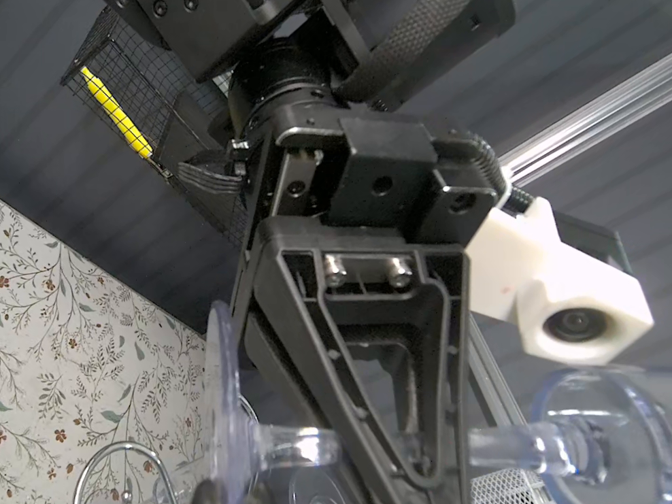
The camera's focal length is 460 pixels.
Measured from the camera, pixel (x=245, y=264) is 15.7 cm away.
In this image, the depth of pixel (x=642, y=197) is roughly 75.0 cm.
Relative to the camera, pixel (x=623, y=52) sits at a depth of 77.4 cm.
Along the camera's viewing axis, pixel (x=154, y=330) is 78.3 cm out.
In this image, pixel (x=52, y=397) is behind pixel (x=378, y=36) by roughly 34.6 cm.
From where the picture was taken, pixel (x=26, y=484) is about 46.0 cm away.
